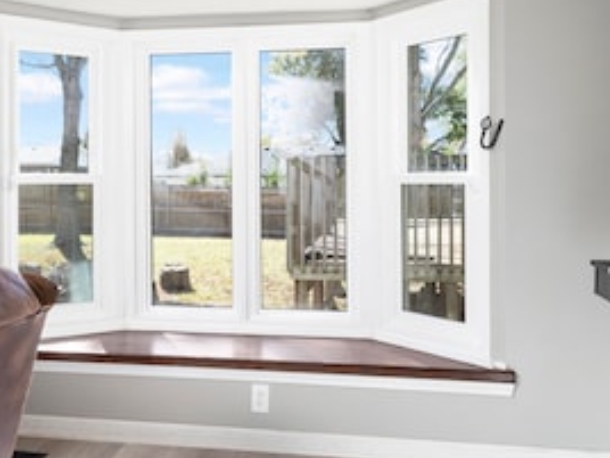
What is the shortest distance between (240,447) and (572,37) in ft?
7.21

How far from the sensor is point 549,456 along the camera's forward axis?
2816 mm

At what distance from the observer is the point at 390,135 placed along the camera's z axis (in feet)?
10.5

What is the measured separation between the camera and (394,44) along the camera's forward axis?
10.4ft

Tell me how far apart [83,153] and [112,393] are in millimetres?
1186

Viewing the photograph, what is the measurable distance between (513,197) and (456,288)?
527mm

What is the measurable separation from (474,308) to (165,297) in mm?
1558

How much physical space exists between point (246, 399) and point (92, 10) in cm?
199

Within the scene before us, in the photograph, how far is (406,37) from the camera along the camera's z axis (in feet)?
10.2

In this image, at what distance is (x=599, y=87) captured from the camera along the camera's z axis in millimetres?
2648

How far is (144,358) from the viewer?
300 cm

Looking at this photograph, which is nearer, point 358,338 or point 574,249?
point 574,249

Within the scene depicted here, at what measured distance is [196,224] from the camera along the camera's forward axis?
136 inches

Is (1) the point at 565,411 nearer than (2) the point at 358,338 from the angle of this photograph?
Yes

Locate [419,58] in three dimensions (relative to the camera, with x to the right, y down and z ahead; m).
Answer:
(0.53, -0.79, 3.09)

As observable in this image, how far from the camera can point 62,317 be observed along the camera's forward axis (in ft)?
11.0

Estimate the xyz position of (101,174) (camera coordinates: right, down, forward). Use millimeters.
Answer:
(-1043, -285, 3421)

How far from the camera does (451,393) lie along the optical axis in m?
2.86

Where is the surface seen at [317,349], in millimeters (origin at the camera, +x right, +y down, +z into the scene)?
(52, 534, 3096)

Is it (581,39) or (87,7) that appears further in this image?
(87,7)

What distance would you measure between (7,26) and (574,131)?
8.47ft
